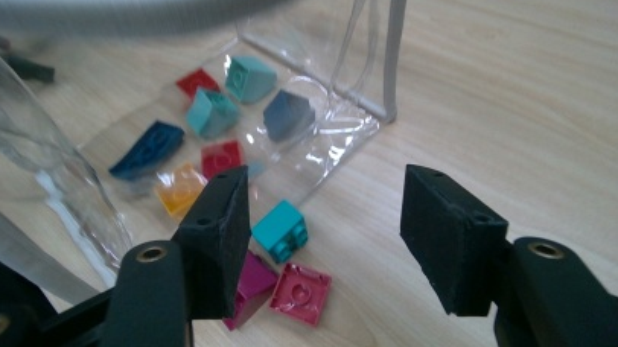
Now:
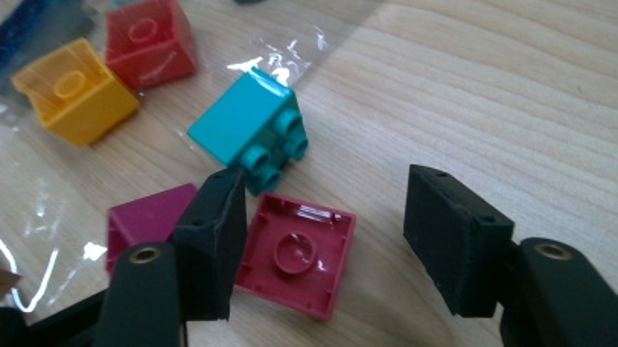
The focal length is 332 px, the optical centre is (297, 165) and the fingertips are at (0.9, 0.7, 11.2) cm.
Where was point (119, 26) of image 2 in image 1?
[208, 156]
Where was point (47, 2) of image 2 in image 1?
[163, 132]
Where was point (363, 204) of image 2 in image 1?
[337, 270]
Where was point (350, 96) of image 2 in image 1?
[334, 208]
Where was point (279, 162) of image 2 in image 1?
[291, 247]
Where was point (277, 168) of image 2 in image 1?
[290, 251]
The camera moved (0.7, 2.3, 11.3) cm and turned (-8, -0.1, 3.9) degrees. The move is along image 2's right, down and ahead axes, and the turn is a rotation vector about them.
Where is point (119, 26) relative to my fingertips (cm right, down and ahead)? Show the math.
Same point in image 1: (208, 156)
Lens distortion: small
With the camera's turn undone = (208, 156) rotated by (8, 0.1, -3.9) degrees = (206, 115)
Disparity in y = 115 − 26 = 89 px
Pixels from centre = 115 − 165 = -50 px
Depth = (focal length × move down − pixels from centre × move ahead) ÷ disparity = (332 × 2.3 − (-50) × 11.3) ÷ 89 = (763.6 − (-565)) ÷ 89 = 1328.6 ÷ 89 = 14.9 cm
Right of the camera = (x − centre x) × depth ÷ focal length = (119 − 297) × 14.9 ÷ 332 = -8.0 cm
Down from the camera = (y − centre y) × depth ÷ focal length = (26 − 165) × 14.9 ÷ 332 = -6.2 cm
Offset = (right, down, depth) − fingertips = (-8.0, -6.2, 14.9) − (0.9, 0.7, 11.2) = (-8.9, -6.9, 3.7) cm
If I closed now, would that point be between the fingertips? no
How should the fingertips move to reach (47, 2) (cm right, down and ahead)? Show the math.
Same point in image 1: (163, 132)
Lens distortion: small
With the camera's turn undone = (163, 132) rotated by (8, 0.1, -3.9) degrees = (157, 94)
Disparity in x = 157 − 47 = 110 px
Pixels from centre = 157 − 297 = -140 px
Depth = (focal length × move right − pixels from centre × move ahead) ÷ disparity = (332 × 0.7 − (-140) × 11.3) ÷ 110 = (232.4 − (-1582)) ÷ 110 = 1814.4 ÷ 110 = 16.5 cm
Right of the camera ≈ -12.6 cm
Down from the camera ≈ -8.2 cm
Offset = (right, down, depth) − fingertips = (-12.6, -8.2, 16.5) − (0.9, 0.7, 11.2) = (-13.5, -8.9, 5.3) cm
If I closed now, would that point be between the fingertips? no
